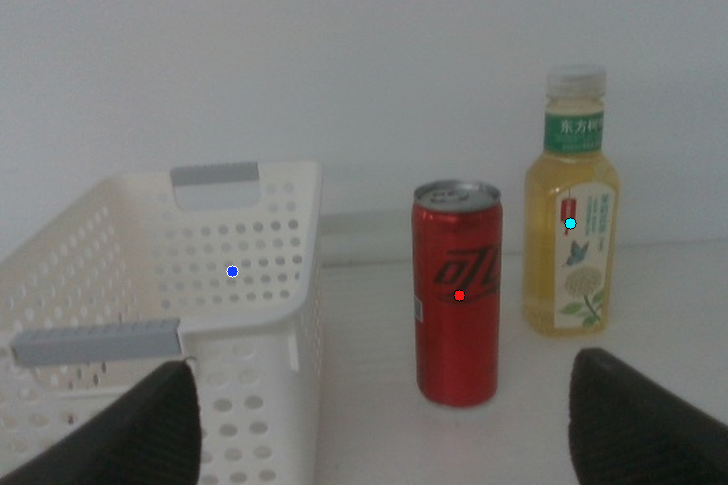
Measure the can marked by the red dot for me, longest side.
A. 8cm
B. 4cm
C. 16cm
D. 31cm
C. 16cm
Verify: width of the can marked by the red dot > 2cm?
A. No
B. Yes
B. Yes
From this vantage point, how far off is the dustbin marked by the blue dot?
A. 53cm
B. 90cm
A. 53cm
